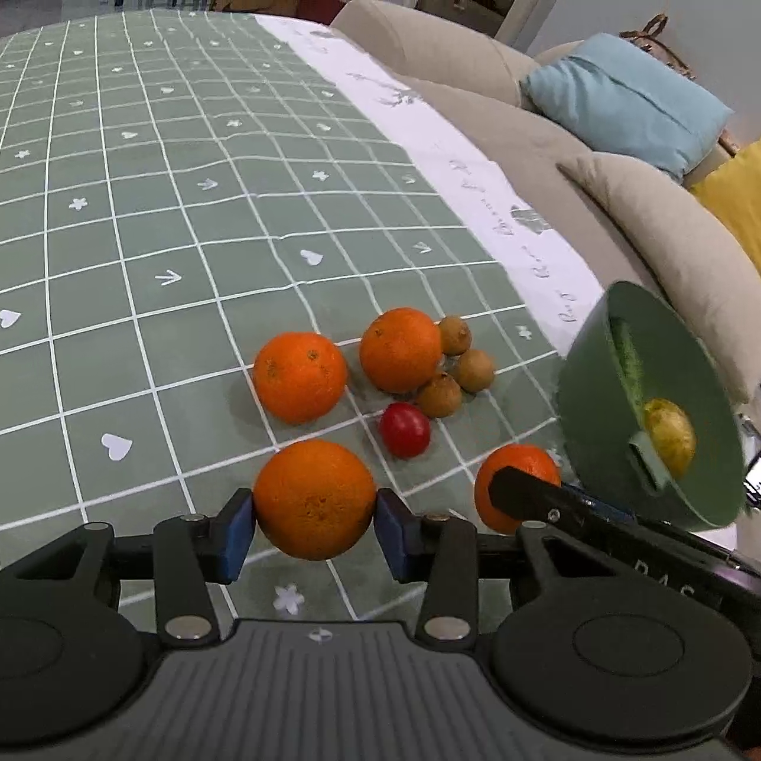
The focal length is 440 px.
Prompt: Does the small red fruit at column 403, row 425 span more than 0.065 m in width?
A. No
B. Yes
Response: A

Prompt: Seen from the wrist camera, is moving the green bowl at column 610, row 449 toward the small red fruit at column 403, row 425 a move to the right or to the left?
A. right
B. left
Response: B

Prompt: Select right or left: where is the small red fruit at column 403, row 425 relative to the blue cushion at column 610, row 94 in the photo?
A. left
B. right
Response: A

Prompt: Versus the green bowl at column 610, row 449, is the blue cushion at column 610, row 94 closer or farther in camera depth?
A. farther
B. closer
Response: A

